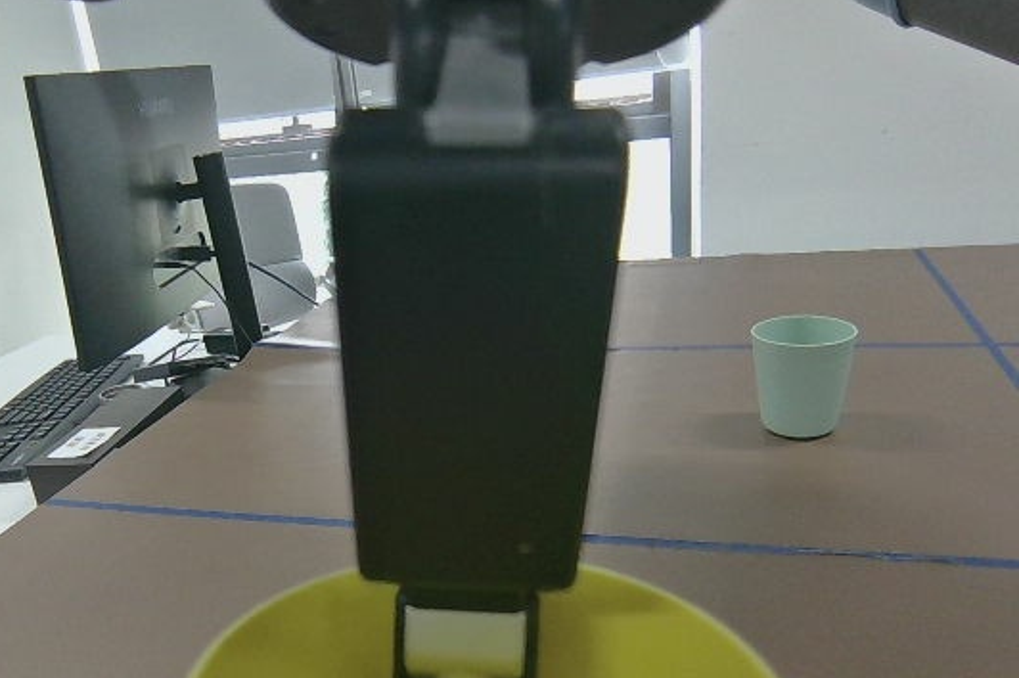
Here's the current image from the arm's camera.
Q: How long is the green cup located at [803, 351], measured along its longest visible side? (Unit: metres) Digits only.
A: 0.103
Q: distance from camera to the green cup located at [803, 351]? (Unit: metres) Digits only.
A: 0.685
